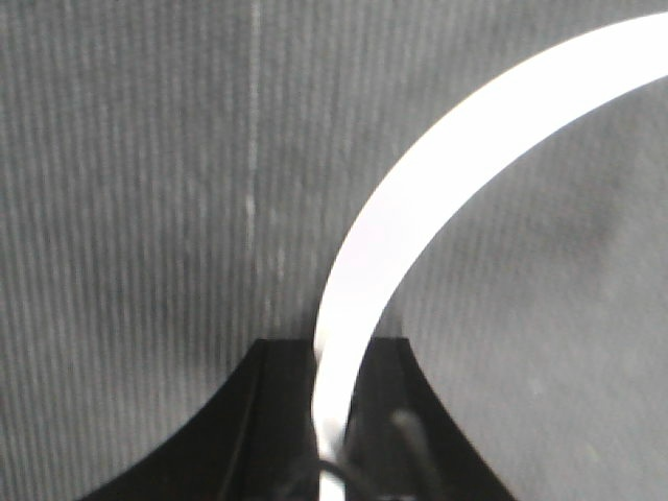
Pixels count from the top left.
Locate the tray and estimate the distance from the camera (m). I don't see the tray anywhere in the frame.
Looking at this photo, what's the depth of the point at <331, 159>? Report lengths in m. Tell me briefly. In this image, the depth of the point at <331, 159> is roughly 0.104m.
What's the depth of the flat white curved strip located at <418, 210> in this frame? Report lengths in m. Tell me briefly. Measured from the camera, the flat white curved strip located at <418, 210> is 0.095m away.
